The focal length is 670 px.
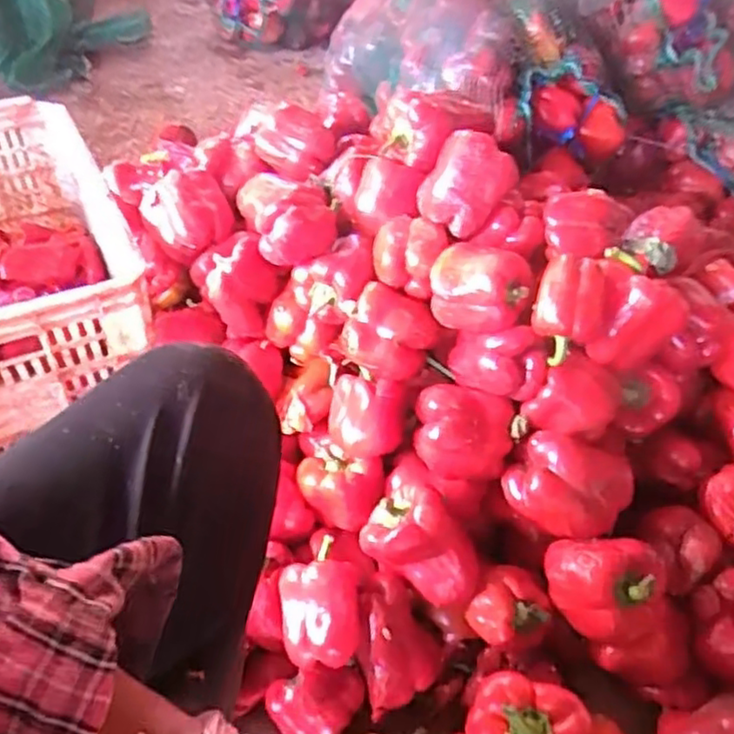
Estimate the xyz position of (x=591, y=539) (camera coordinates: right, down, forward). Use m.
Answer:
(0.220, 0.169, 0.654)

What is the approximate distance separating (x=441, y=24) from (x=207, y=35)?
43.80 inches

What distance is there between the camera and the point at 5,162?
41.09 inches

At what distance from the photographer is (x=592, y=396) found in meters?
0.69

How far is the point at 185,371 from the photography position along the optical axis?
1.342 feet

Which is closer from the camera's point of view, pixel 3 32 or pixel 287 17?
pixel 287 17

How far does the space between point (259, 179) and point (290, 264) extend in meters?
0.15

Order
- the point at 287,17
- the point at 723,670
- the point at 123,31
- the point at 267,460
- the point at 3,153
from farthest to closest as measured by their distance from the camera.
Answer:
1. the point at 123,31
2. the point at 287,17
3. the point at 3,153
4. the point at 723,670
5. the point at 267,460

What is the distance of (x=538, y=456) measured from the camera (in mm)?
677

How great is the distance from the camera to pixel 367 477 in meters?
0.74

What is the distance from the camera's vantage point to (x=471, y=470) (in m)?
0.70

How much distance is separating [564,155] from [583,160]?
3.4 cm

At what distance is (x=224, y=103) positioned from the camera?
5.781ft

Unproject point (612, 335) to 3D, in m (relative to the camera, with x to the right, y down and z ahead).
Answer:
(0.249, -0.032, 0.678)

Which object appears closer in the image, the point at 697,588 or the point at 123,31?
the point at 697,588

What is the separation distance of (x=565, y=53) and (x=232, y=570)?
1.01 metres

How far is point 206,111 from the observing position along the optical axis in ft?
5.89

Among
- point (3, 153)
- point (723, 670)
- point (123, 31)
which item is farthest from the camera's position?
point (123, 31)

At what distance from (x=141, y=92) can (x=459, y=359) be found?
1.36 metres

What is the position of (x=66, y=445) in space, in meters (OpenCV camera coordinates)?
(-0.174, 0.046, 0.388)

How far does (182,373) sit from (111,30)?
6.705 feet

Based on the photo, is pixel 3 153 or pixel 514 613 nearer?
pixel 514 613

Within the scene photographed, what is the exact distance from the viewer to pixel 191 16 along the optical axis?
207.8 cm
